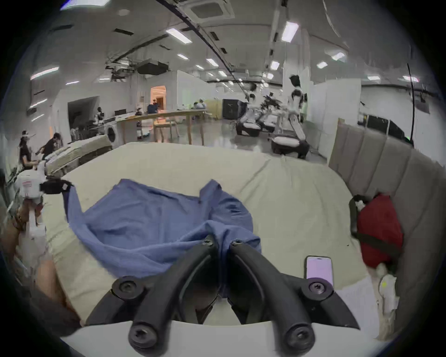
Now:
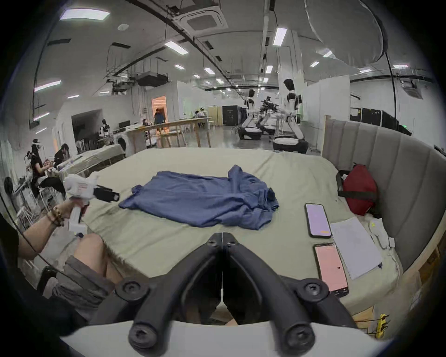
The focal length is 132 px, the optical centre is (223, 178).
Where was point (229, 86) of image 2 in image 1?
[231, 79]
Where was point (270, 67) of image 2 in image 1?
[276, 64]
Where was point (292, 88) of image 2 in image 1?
[298, 85]
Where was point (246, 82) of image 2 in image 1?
[249, 77]
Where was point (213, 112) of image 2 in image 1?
[212, 105]
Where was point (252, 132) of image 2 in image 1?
[250, 128]
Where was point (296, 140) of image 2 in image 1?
[297, 141]
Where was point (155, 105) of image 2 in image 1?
[154, 94]
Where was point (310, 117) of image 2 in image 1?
[313, 117]
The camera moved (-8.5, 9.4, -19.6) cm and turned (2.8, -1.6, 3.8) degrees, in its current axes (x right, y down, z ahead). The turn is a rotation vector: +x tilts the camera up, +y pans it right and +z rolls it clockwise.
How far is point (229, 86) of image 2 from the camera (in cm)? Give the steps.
Match in image 1: (231, 79)
Lens distortion: too large to triangulate
Depth ≈ 700.0 cm
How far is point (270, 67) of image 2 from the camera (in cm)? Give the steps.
Match in image 1: (276, 64)
Lens distortion: too large to triangulate
Depth ≈ 477.4 cm
